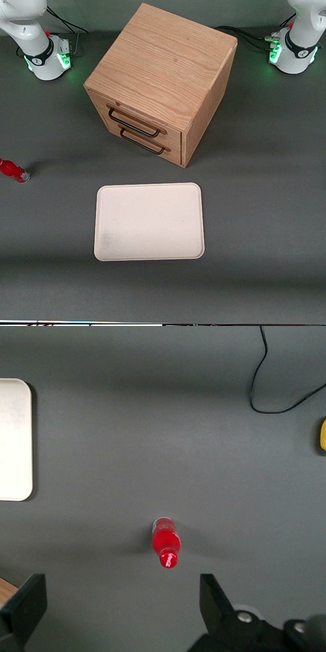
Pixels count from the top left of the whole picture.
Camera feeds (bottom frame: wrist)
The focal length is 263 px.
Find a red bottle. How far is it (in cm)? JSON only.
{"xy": [166, 543], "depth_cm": 44.4}
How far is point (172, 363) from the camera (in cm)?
54.7
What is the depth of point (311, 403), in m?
0.543
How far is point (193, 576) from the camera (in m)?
0.606
